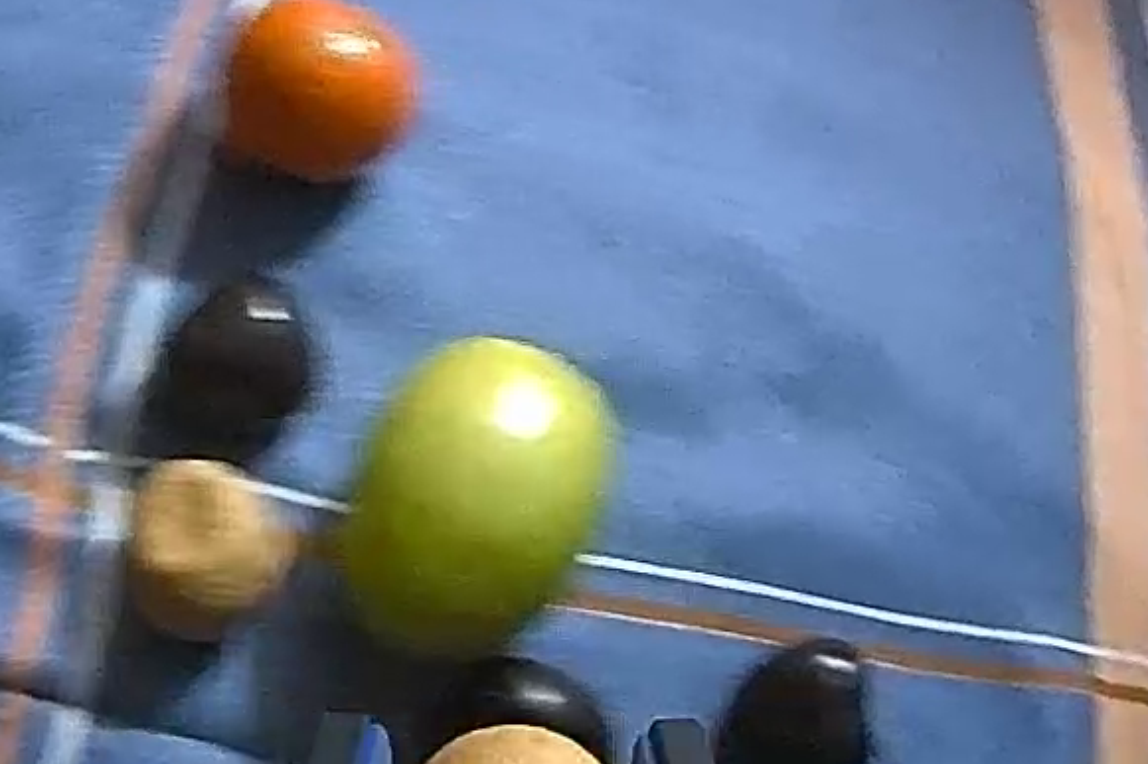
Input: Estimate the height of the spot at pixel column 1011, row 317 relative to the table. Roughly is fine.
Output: Its height is 0mm.
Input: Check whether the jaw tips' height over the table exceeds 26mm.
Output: Yes
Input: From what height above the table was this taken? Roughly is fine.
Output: It's 192mm up.
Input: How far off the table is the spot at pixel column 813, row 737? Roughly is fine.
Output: It's 15mm up.
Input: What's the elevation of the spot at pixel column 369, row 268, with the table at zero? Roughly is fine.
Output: It's 0mm up.
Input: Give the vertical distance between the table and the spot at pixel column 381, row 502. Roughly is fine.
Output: It's 27mm up.
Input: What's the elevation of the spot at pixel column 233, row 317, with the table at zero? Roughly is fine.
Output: It's 15mm up.
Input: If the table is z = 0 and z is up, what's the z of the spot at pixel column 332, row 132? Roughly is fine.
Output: It's 20mm up.
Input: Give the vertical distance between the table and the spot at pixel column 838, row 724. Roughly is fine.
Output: It's 17mm up.
